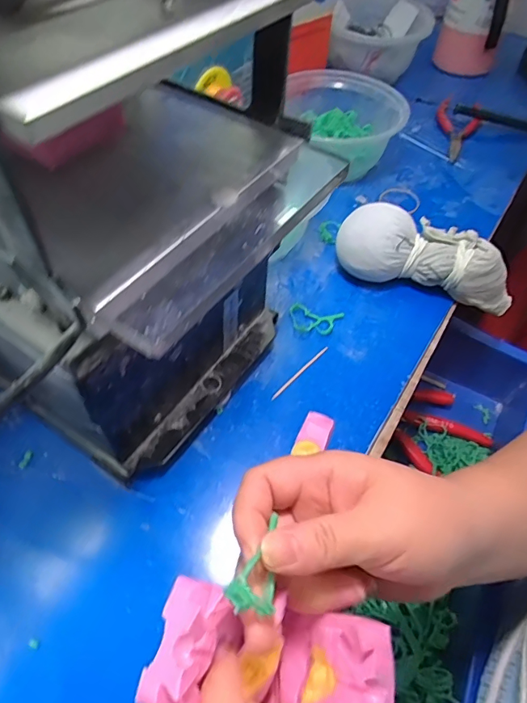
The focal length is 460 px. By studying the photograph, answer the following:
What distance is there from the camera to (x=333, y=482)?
0.209 meters

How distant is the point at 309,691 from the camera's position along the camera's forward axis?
0.195 metres

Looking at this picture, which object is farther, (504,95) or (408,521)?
(504,95)

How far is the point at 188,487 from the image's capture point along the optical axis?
0.275 m

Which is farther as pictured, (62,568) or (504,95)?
(504,95)

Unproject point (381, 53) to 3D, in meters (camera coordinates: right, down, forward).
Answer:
(0.136, -0.342, 0.534)

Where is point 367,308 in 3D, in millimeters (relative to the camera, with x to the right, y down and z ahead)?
(82, -34, 367)

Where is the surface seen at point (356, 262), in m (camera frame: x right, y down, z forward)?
(0.072, -0.068, 0.356)

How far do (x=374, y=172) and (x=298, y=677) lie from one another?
0.438 m

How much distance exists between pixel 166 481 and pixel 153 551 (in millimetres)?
39

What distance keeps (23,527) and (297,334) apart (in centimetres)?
21.4

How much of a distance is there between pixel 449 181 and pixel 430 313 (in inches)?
7.19

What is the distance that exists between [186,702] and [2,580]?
12.9cm

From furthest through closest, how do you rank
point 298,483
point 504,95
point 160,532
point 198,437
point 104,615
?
point 504,95 → point 198,437 → point 160,532 → point 104,615 → point 298,483

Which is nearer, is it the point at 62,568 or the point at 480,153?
the point at 62,568

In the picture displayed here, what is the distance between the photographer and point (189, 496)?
27.2 cm

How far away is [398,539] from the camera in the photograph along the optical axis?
187 mm

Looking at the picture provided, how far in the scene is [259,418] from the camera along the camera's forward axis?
304mm

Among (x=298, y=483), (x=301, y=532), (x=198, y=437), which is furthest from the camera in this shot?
(x=198, y=437)

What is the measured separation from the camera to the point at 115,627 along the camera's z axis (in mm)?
234

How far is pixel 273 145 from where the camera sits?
0.734 feet

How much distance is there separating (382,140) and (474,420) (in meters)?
0.285

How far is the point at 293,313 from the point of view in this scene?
357mm
